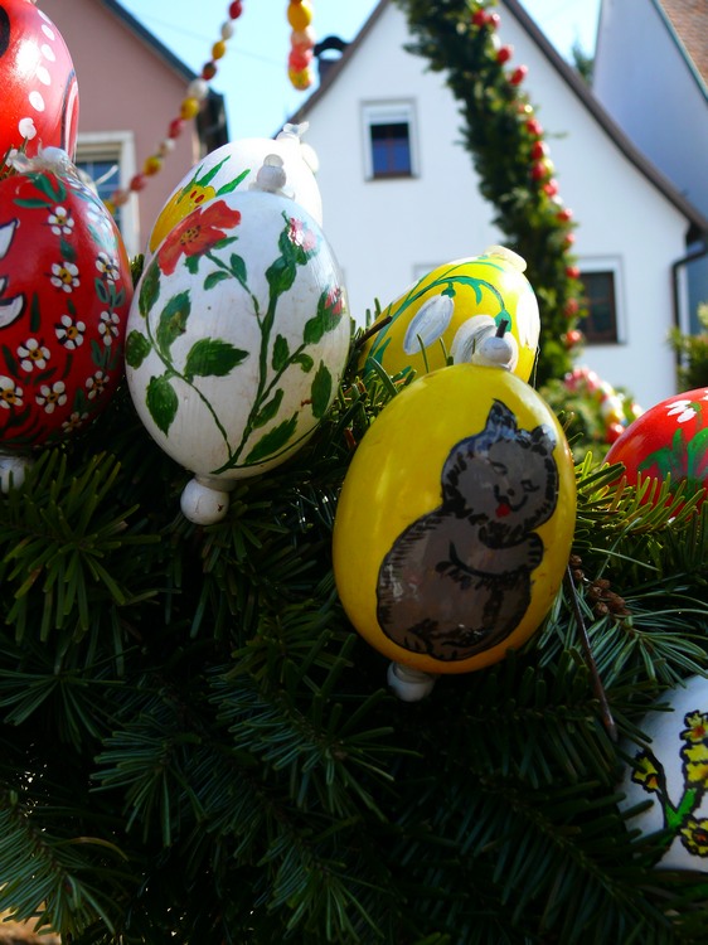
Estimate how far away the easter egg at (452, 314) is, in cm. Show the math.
Edges: (366, 345), (538, 345)
Actual size ≈ 5.7 cm
Apparent size = 538 - 366 = 172 px
Focal length ≈ 950 px
Depth = focal length × actual size / apparent size = 950 × 5.7 / 172 = 31.5 cm
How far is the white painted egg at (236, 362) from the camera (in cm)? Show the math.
Edges: (216, 197), (213, 523)
Actual size ≈ 8.0 cm
Apparent size = √((216 - 213)² + (523 - 197)²) = 326 px
Depth = focal length × actual size / apparent size = 950 × 8.0 / 326 = 23.3 cm
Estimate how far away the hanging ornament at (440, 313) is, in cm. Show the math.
Edges: (364, 348), (538, 347)
Actual size ≈ 5.8 cm
Apparent size = √((538 - 364)² + (348 - 347)²) = 174 px
Depth = focal length × actual size / apparent size = 950 × 5.8 / 174 = 31.7 cm
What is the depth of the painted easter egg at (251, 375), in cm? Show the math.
Edges: (219, 196), (219, 520)
Actual size ≈ 7.9 cm
Apparent size = 520 - 196 = 324 px
Depth = focal length × actual size / apparent size = 950 × 7.9 / 324 = 23.2 cm
